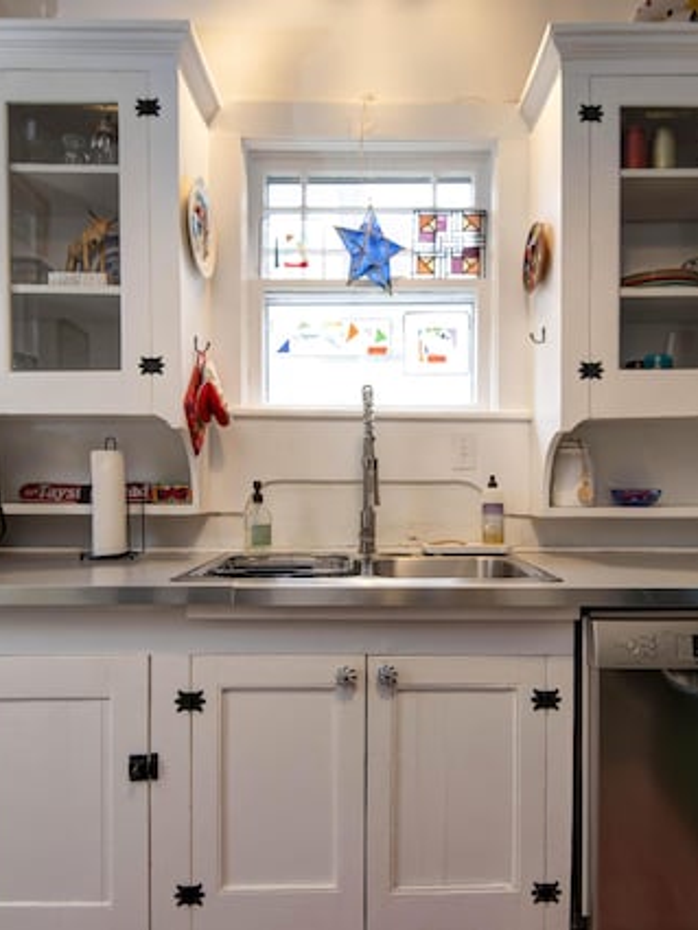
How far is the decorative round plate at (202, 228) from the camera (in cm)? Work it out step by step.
Opposite edges: (194, 179), (208, 279)
True size ≈ 28.8 cm
Size in the image = √((208 - 194)² + (279 - 179)²) = 101 px
Focal length ≈ 640 px
Depth = focal length × true size / size in the image = 640 × 28.8 / 101 = 182.5 cm
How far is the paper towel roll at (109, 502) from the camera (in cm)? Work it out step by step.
Opposite edges: (109, 447), (109, 557)
True size ≈ 30.1 cm
Size in the image = 557 - 447 = 110 px
Depth = focal length × true size / size in the image = 640 × 30.1 / 110 = 175.1 cm
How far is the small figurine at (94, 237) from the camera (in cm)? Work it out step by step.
Opposite edges: (92, 210), (80, 272)
True size ≈ 17.3 cm
Size in the image = √((92 - 80)² + (272 - 210)²) = 63 px
Depth = focal length × true size / size in the image = 640 × 17.3 / 63 = 175.7 cm
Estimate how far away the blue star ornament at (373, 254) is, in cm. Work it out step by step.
Opposite edges: (371, 206), (371, 282)
True size ≈ 24.3 cm
Size in the image = 282 - 206 = 76 px
Depth = focal length × true size / size in the image = 640 × 24.3 / 76 = 204.6 cm
